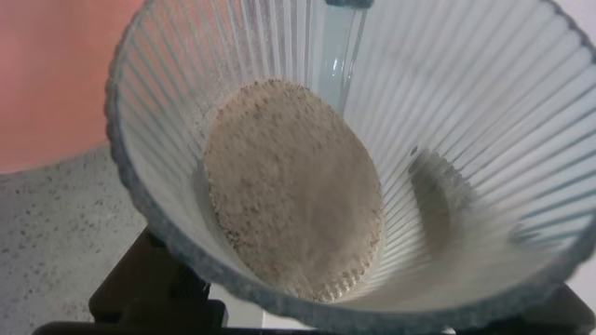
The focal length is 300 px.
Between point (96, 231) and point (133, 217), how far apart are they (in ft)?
0.10

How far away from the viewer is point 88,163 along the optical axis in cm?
18.0

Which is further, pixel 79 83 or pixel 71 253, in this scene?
pixel 71 253

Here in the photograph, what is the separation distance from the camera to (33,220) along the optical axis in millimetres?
166

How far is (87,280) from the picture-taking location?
218 mm

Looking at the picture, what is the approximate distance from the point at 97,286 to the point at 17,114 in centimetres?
18.2

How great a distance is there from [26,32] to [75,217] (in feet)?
0.39

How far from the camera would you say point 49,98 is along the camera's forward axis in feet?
0.34

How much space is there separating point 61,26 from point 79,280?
176mm

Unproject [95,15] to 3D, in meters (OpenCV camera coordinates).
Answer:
(-0.079, -0.062, 0.119)

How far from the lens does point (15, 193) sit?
0.499ft

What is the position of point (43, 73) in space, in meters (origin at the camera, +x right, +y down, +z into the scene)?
(-0.092, -0.036, 0.109)

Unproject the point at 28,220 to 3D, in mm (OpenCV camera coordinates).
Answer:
(-146, 27, 163)

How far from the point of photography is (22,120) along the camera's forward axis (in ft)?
0.31

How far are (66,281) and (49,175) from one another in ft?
0.28

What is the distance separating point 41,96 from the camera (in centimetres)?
10.4

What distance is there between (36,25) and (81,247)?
0.15 m

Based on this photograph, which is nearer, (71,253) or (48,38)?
(48,38)

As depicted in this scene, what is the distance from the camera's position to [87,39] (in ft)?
0.39

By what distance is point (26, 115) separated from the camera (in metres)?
0.10
